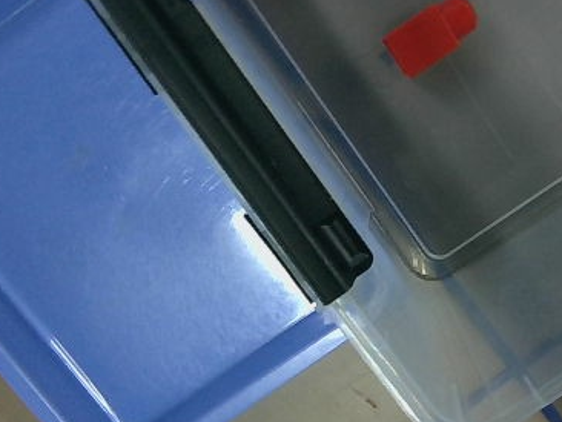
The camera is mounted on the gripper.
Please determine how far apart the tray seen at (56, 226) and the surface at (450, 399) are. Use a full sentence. The segment joining the tray seen at (56, 226) and the surface at (450, 399) has a length of 0.307m.
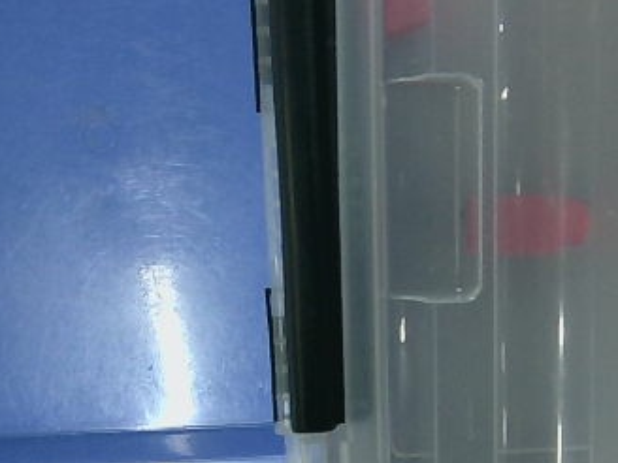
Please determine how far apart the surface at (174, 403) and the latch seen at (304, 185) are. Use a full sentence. The segment joining the surface at (174, 403) and the latch seen at (304, 185) has a length of 0.234m.
